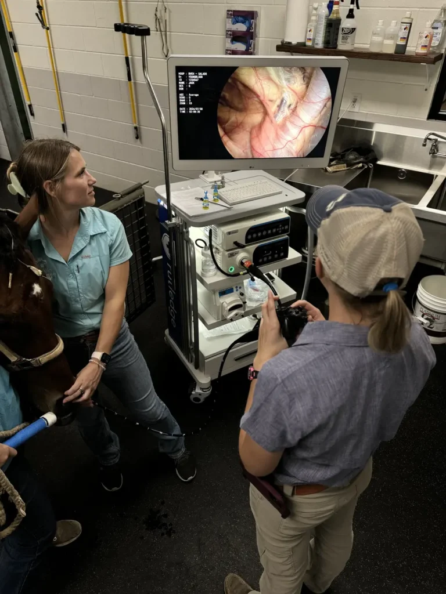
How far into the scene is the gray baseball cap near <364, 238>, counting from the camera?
1.08 metres
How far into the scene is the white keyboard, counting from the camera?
2.11 metres
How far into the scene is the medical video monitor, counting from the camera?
1.97 metres
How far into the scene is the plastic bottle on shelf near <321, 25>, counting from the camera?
2.68 metres
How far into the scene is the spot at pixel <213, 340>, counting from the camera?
2.43 metres
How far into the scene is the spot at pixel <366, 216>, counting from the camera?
1.09 metres
